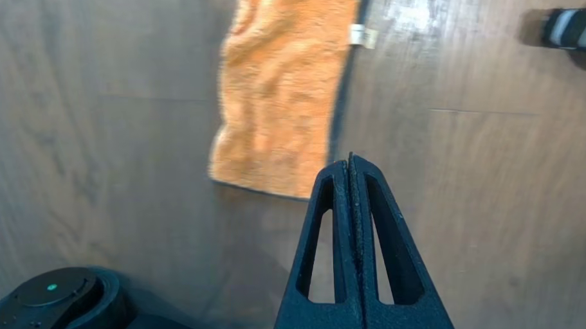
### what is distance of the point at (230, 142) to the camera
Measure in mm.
Depth: 475 millimetres.

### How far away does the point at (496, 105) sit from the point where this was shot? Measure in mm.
456 millimetres from the camera.

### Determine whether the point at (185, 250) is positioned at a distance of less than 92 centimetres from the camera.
Yes.

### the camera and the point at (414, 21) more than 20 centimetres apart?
Yes.

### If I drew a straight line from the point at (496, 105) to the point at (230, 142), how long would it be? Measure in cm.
approx 30.1 centimetres

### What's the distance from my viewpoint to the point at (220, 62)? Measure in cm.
It's about 46.2 centimetres away.

